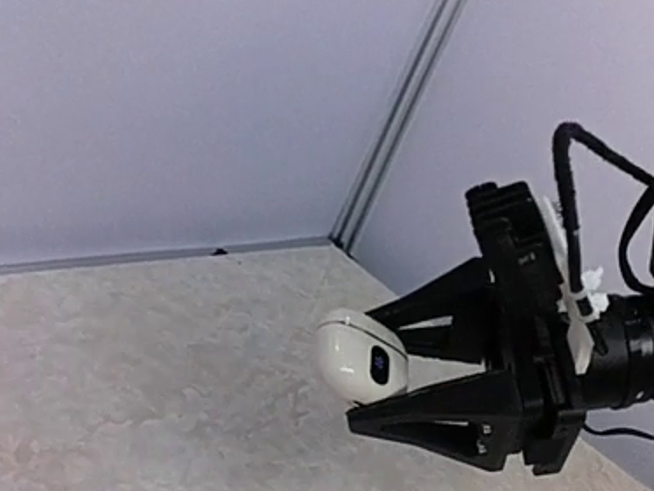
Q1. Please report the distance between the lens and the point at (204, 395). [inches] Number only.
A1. 20.9

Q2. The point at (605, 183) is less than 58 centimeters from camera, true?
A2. No.

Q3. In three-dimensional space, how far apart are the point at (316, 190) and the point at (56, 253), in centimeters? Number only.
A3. 40.0

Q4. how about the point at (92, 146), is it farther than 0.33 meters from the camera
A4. Yes.

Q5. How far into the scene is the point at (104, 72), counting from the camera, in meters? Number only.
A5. 0.572

